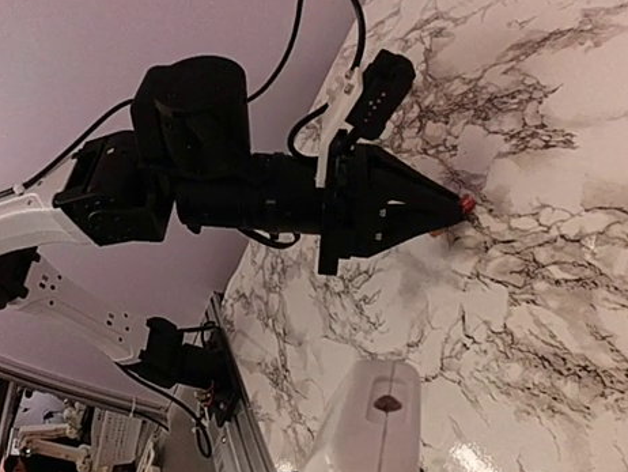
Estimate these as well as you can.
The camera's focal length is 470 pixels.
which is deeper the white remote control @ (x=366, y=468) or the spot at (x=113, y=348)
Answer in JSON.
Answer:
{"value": "spot at (x=113, y=348)"}
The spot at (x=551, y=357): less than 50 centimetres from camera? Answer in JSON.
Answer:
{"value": true}
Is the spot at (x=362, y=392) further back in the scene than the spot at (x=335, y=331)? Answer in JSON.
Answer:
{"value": false}
